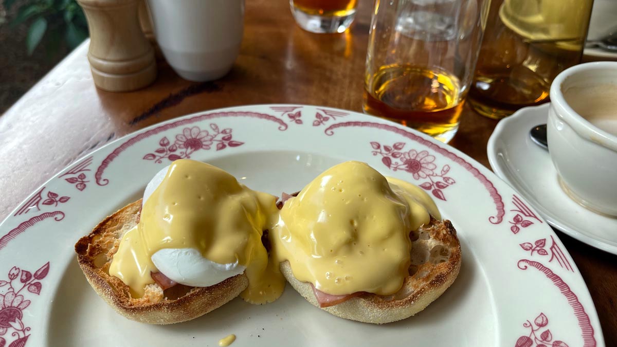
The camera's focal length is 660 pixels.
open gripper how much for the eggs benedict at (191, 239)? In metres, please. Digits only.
0.096
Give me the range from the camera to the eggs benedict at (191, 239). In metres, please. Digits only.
0.304
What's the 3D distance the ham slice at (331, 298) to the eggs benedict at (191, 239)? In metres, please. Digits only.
0.071
